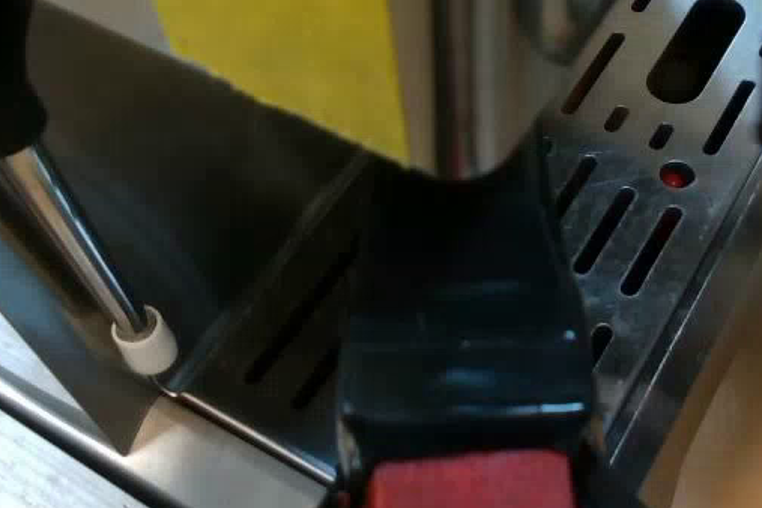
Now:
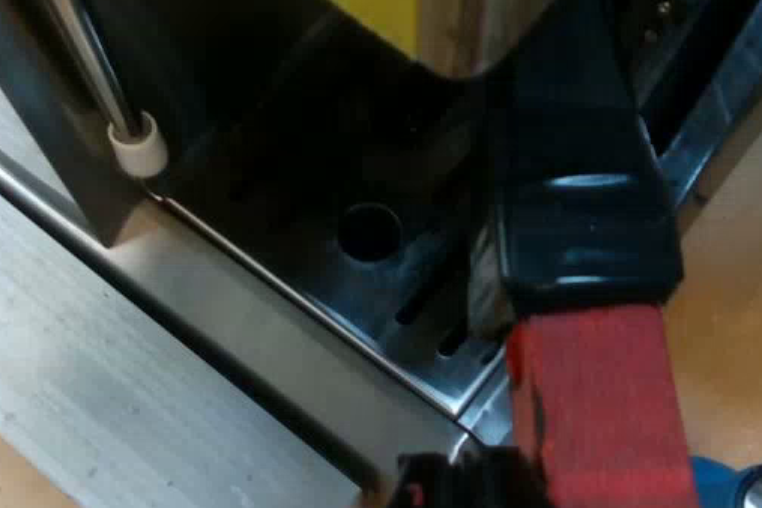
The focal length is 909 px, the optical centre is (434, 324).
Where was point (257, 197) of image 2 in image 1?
[276, 378]
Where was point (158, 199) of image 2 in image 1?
[172, 395]
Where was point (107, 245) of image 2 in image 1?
[123, 453]
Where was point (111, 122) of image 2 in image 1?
[114, 321]
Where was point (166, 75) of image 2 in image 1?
[167, 267]
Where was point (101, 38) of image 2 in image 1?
[93, 236]
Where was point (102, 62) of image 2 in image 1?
[96, 260]
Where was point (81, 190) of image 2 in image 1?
[90, 398]
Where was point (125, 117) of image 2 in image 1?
[127, 314]
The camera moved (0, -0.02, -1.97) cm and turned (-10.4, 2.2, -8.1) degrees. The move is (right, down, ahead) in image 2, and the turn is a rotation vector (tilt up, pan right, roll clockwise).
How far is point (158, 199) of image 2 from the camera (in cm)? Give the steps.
Same point in image 1: (172, 395)
Lens distortion: small
Without the rotation = (172, 395) rotated by (10.4, -2.2, 8.1) degrees = (136, 189)
Shift in x = 136 − 158 = -22 px
Pixels from centre = 136 − 434 = -298 px
Depth = (focal length × move right − pixels from centre × move ahead) ÷ shift = (909 × 0 − (-298) × (-1.97)) ÷ (-22) = (0 − 587.06) ÷ (-22) = -587.06 ÷ (-22) = 26.7 cm
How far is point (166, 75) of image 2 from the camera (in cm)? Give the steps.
Same point in image 1: (167, 267)
Lens distortion: small
Without the rotation = (167, 267) rotated by (10.4, -2.2, 8.1) degrees = (142, 54)
Shift in x = 142 − 166 = -24 px
Pixels from centre = 142 − 434 = -292 px
Depth = (focal length × move right − pixels from centre × move ahead) ÷ shift = (909 × 0 − (-292) × (-1.97)) ÷ (-24) = (0 − 575.24) ÷ (-24) = -575.24 ÷ (-24) = 24.0 cm
